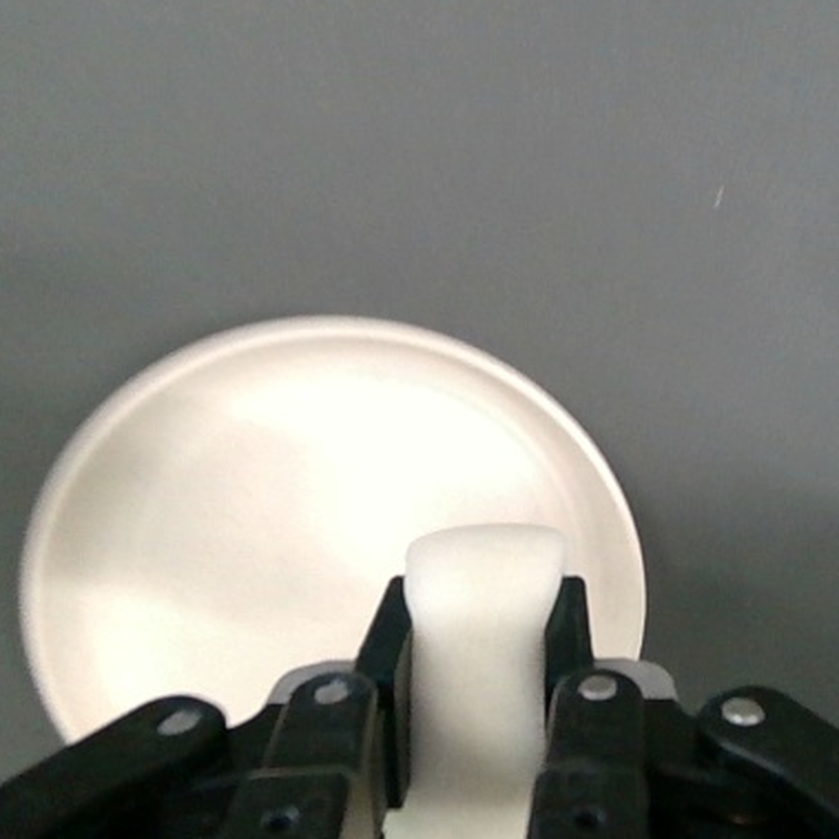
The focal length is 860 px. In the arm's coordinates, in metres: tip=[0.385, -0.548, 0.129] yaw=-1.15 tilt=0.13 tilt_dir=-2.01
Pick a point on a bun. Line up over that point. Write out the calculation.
Bun: pixel (479, 651)
Going straight down, the gripper lands at: (488, 663)
Error right in the picture ≈ -0.002 m
Error up in the picture ≈ 0.018 m
Picture right, in the arm's axes = (cos(yaw), sin(yaw)) = (cos(-1.15), sin(-1.15)) = (0.408, -0.913)
Picture up, in the arm's axes = (-sin(yaw), cos(yaw)) = (0.913, 0.408)
Move = error right · picture right + error up · picture up = -0.002 · (0.408, -0.913) + 0.018 · (0.913, 0.408) = (0.016, 0.009) m
New position = tip + move = (0.385, -0.548) + (0.016, 0.009) = (0.401, -0.539) m
Distance to move = √(0.016² + 0.009²) = 0.018 m
Already lined up (within 0.02 m)? 0.018 < 0.02, so yes
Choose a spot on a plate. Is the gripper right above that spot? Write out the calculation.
Plate: pixel (249, 485)
Going straight down, the gripper lands at: (488, 663)
Error right in the picture ≈ -0.078 m
Error up in the picture ≈ -0.009 m (measured in the arm's xy plane; from this camera angle, the point appears above the landing spot)
Picture right, in the arm's axes = (cos(yaw), sin(yaw)) = (cos(-1.15), sin(-1.15)) = (0.408, -0.913)
Picture up, in the arm's axes = (-sin(yaw), cos(yaw)) = (0.913, 0.408)
Move = error right · picture right + error up · picture up = -0.078 · (0.408, -0.913) + (-0.009) · (0.913, 0.408) = (-0.040, 0.068) m
New position = tip + move = (0.385, -0.548) + (-0.040, 0.068) = (0.345, -0.480) m
Distance to move = √((-0.040)² + 0.068²) = 0.079 m
Lined up (within 0.02 m)? 0.079 ≥ 0.02, so no
